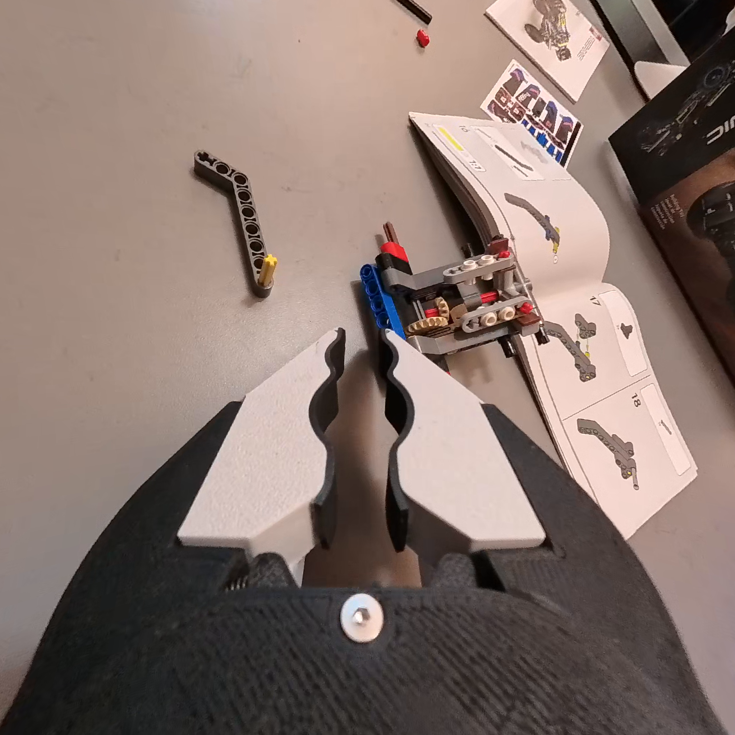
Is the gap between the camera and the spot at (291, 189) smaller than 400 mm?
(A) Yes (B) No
(A)
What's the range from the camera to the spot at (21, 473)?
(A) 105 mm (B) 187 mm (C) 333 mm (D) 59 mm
(A)
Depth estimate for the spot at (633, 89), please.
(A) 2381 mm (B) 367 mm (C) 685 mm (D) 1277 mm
(B)
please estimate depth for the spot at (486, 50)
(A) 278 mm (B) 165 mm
(A)
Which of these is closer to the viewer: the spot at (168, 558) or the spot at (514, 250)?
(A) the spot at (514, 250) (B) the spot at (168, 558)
(B)
